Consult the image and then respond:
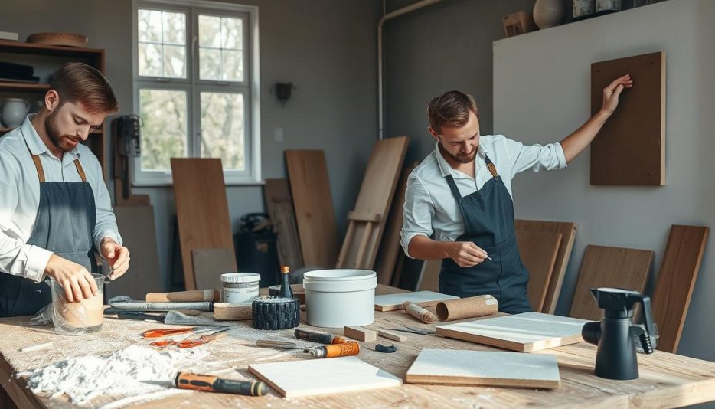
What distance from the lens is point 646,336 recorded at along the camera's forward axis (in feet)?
5.39

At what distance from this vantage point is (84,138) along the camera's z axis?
8.22 feet

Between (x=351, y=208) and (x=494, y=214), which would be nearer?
(x=494, y=214)

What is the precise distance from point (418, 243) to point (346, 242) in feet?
11.0

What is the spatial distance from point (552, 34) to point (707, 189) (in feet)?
4.30

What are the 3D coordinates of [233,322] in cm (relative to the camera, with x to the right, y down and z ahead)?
(-40, 38, 231)

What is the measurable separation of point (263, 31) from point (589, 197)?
345 centimetres

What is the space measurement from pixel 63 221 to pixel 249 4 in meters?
4.18

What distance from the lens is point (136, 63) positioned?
19.4ft

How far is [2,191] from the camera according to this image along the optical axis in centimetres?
236

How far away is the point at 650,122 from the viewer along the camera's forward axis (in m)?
3.66

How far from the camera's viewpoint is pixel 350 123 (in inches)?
268

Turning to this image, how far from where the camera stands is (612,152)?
3846mm

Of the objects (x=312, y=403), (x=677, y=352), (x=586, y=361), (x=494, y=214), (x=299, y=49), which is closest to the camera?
(x=312, y=403)

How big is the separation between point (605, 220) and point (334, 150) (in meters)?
3.21

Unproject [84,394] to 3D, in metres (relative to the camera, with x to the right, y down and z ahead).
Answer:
(-0.58, 0.40, 1.50)

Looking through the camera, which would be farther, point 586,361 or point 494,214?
point 494,214

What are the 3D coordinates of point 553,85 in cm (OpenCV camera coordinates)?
(116, -70, 425)

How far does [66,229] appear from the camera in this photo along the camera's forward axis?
8.38 feet

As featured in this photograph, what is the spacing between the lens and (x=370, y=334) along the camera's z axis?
198cm

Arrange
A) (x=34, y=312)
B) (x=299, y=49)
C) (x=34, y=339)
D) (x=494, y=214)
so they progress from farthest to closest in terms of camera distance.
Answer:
(x=299, y=49) → (x=494, y=214) → (x=34, y=312) → (x=34, y=339)

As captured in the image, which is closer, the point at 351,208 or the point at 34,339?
the point at 34,339

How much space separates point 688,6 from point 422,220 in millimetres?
1781
